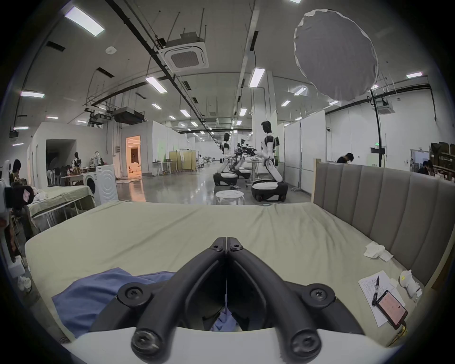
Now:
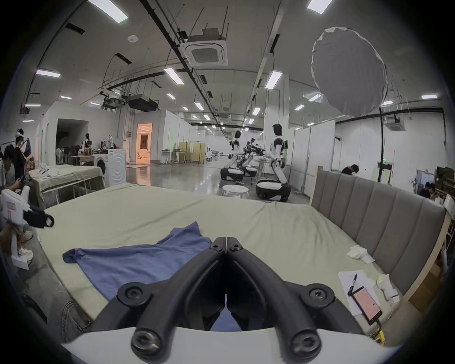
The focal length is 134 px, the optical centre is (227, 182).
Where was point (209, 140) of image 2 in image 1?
[199, 147]
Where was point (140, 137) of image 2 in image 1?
[130, 150]
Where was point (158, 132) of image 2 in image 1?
[147, 144]
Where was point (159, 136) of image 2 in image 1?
[148, 147]
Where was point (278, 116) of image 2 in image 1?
[266, 114]
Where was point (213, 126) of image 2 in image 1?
[202, 132]
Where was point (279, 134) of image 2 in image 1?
[269, 131]
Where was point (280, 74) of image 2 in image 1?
[263, 70]
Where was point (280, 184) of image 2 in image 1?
[276, 183]
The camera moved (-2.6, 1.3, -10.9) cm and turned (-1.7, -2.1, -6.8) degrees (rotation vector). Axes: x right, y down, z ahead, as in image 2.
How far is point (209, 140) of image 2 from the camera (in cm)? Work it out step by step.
In image 1: (199, 147)
Lens distortion: small
Corrected for the turn = (199, 147) rotated by (1.7, 2.1, 6.8) degrees = (208, 140)
Shift in x = 208 - 209 = -1 px, too small to triangulate
Depth ≈ 753.8 cm
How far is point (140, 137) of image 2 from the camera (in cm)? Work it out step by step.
In image 1: (130, 150)
Lens distortion: too large to triangulate
Depth ≈ 653.6 cm
